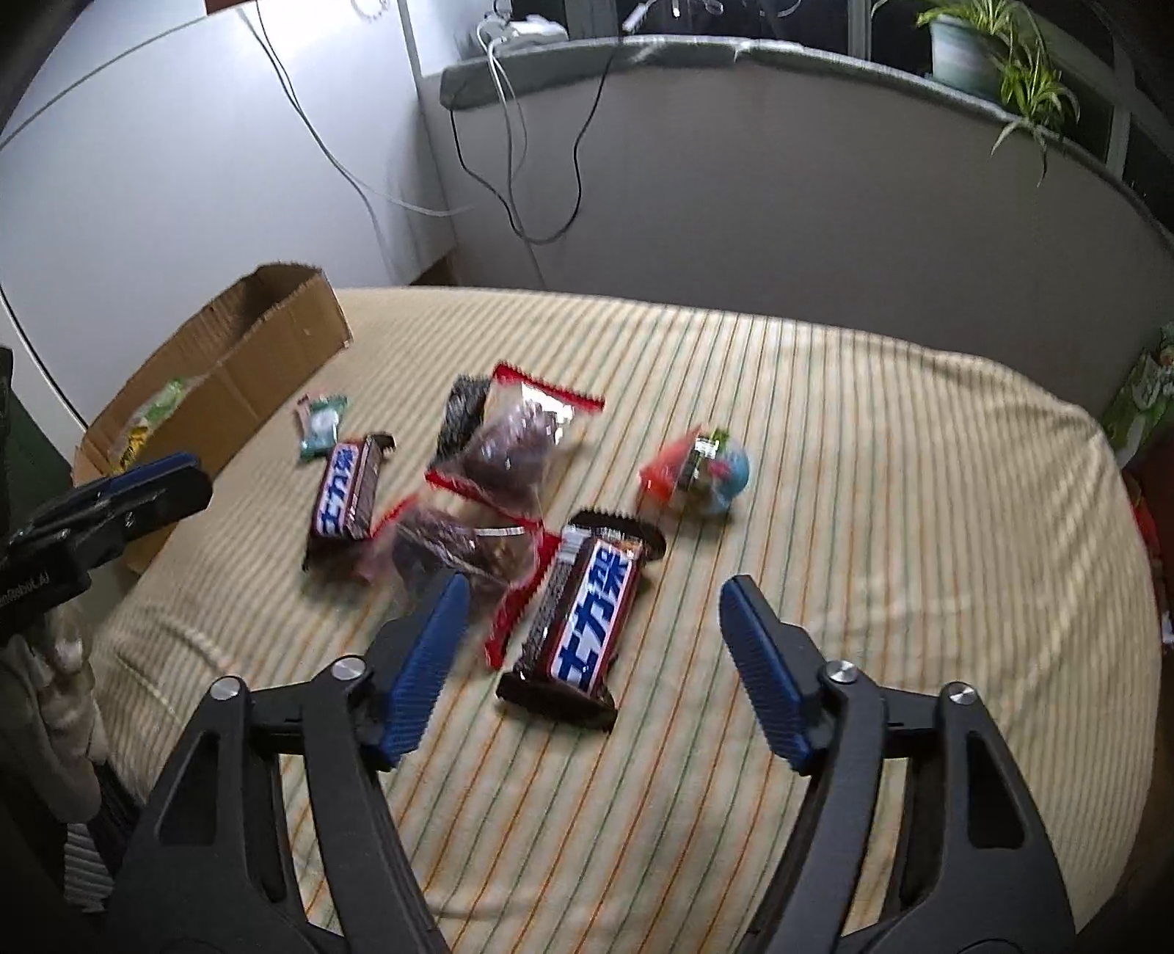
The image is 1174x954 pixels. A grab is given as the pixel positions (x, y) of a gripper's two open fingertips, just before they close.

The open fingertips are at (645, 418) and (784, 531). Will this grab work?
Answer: Yes

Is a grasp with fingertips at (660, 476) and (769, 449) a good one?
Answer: No

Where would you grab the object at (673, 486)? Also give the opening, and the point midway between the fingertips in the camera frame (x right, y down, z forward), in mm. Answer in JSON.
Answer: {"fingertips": [[617, 467], [770, 488]], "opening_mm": 67, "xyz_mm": [44, 6, 189]}

